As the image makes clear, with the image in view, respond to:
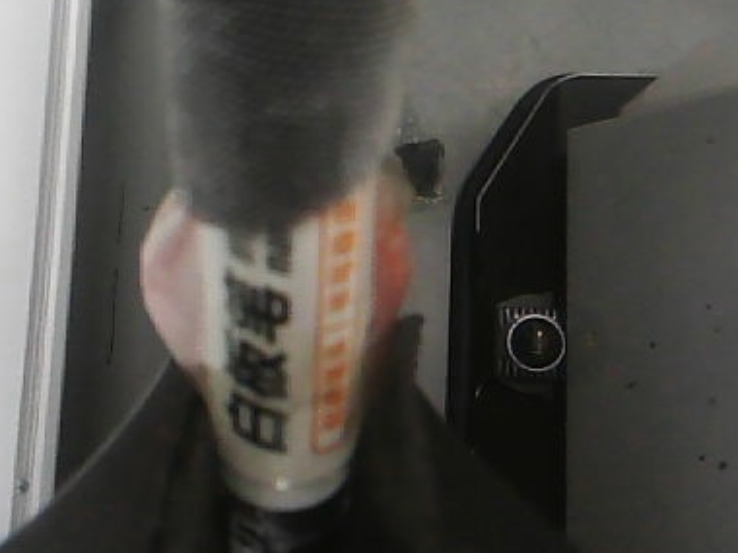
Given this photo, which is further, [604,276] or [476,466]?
[604,276]

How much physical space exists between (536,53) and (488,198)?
261 millimetres

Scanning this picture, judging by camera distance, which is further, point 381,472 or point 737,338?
point 737,338

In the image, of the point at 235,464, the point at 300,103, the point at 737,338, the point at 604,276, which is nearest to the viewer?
the point at 300,103

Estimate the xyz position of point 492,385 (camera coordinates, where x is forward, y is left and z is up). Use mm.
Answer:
(904, -113, -100)

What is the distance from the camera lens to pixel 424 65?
111.5cm

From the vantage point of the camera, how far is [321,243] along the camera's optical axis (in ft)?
0.283

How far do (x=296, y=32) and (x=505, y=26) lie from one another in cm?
109.1

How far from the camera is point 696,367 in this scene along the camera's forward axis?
63.8 cm

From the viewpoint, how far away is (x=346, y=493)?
0.342ft

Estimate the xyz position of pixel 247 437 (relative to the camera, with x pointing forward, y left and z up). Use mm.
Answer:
(98, 12, -16)

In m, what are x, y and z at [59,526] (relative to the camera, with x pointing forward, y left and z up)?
(0.077, 0.025, -0.020)

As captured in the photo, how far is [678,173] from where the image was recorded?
0.667 metres

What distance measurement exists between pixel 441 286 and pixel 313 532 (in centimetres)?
92.6

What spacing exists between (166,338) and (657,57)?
109.6 cm

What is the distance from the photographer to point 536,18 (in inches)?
43.88

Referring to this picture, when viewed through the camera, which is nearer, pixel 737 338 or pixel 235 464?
pixel 235 464

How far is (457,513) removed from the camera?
0.085 meters

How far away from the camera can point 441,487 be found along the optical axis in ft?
0.288

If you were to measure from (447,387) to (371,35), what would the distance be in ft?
2.984

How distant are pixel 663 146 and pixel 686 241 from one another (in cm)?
7.8

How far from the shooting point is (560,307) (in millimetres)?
886

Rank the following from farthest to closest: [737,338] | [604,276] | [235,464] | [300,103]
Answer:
[604,276] → [737,338] → [235,464] → [300,103]
